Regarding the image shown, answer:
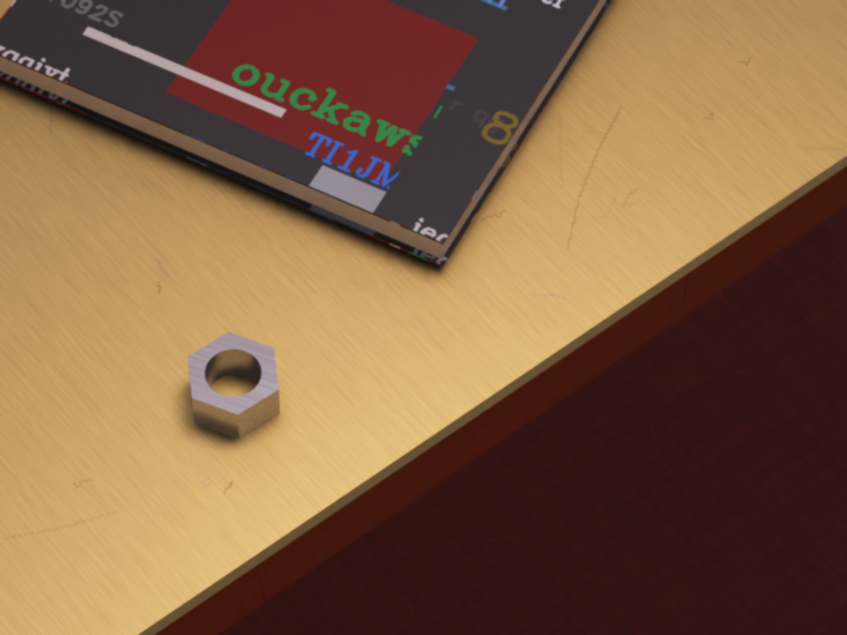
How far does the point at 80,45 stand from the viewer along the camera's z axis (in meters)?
1.153

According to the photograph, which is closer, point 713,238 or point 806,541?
point 713,238

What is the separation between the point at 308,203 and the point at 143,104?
2.37 inches

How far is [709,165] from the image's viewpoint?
1148mm

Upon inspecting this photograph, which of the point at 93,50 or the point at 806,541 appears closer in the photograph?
the point at 93,50

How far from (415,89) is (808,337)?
2.500 ft

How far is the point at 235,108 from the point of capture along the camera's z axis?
1140mm

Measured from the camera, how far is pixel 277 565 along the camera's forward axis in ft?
3.528

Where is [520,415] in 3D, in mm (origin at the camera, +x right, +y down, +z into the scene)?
(30, 30, 1116)

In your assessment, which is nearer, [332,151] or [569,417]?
[332,151]

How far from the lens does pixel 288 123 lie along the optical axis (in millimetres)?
1136

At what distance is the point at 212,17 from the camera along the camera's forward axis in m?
1.160

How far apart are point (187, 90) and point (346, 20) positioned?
5.6cm

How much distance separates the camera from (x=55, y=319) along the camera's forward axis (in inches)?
43.80

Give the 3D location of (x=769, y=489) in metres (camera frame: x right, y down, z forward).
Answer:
(0.171, 0.085, 1.823)

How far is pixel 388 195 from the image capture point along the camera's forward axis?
1.121 metres

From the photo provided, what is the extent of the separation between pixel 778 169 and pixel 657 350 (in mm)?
726
